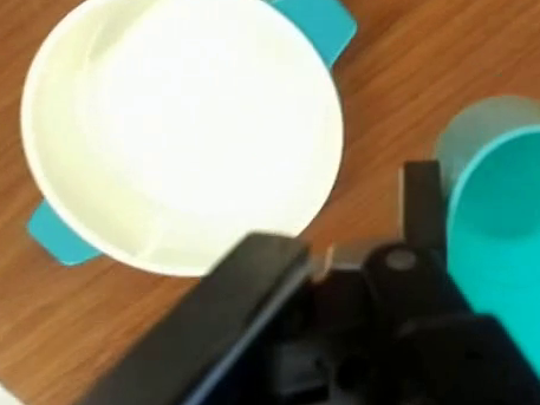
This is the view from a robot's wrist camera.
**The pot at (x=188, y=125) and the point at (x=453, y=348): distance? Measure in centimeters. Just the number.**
32.1

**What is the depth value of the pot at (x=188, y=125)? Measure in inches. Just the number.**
16.1

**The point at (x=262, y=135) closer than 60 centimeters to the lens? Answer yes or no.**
Yes

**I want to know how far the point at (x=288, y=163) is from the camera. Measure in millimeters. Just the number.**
402

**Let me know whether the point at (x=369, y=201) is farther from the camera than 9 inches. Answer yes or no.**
Yes

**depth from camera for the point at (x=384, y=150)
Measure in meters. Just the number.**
0.407

